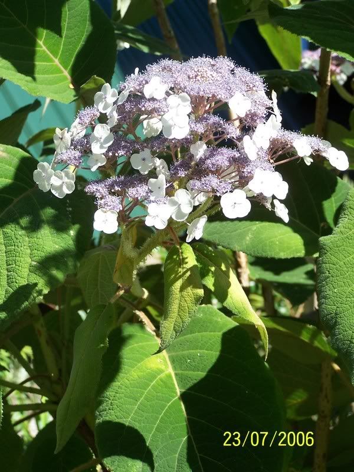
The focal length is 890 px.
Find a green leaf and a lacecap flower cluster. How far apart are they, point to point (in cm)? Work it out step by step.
Green leaf: at (84, 371), depth ≈ 72.9 cm
Lacecap flower cluster: at (180, 147), depth ≈ 73.8 cm
Difference in the image plane ≈ 20.2 cm
Depth difference = 73.8 - 72.9 = 0.9 cm
Distance = sqrt(difference in the image plane^2 + depth difference^2) = sqrt(20.2^2 + 0.9^2) = 20.2 cm
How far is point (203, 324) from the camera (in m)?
0.853
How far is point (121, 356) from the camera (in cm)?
81.6
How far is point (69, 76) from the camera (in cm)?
92.9
